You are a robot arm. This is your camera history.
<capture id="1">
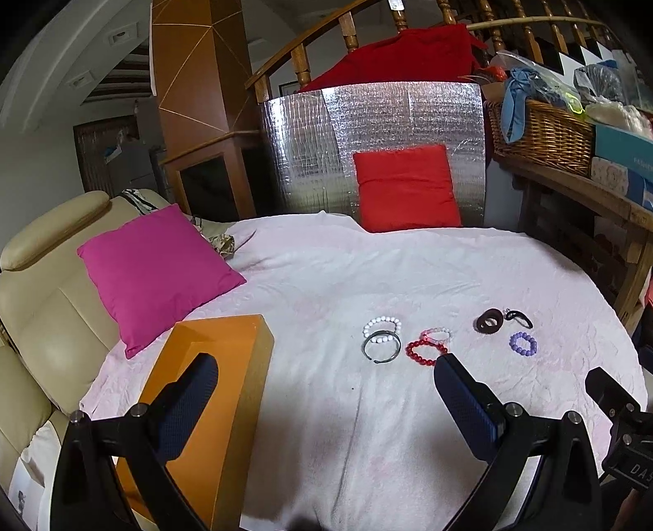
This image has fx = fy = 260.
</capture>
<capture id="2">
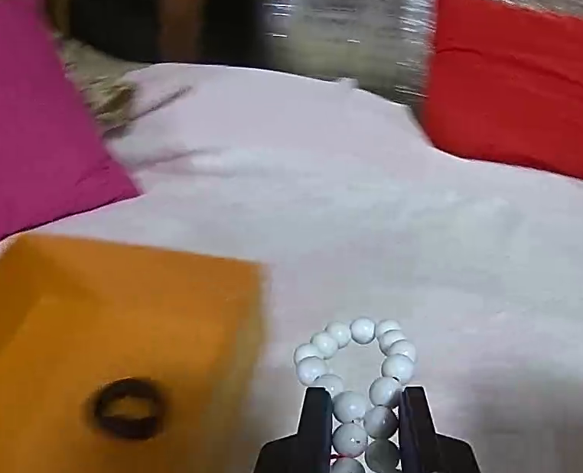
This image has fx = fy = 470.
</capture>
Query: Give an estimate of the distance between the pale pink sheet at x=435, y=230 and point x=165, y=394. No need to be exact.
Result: 32 centimetres.
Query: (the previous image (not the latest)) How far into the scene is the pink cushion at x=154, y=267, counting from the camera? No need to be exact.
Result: 55 centimetres.
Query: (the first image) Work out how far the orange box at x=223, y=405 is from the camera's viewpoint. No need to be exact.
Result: 33 centimetres.
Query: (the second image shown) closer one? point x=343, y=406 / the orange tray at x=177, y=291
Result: Point x=343, y=406.
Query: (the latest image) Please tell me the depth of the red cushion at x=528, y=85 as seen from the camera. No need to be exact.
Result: 76 centimetres.
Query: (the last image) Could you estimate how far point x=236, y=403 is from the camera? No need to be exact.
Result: 26 centimetres.
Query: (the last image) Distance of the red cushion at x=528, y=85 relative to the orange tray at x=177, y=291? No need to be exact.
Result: 75 centimetres.
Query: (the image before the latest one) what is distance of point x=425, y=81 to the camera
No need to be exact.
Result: 83 centimetres.
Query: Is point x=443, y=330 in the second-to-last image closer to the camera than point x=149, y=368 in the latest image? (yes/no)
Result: No.
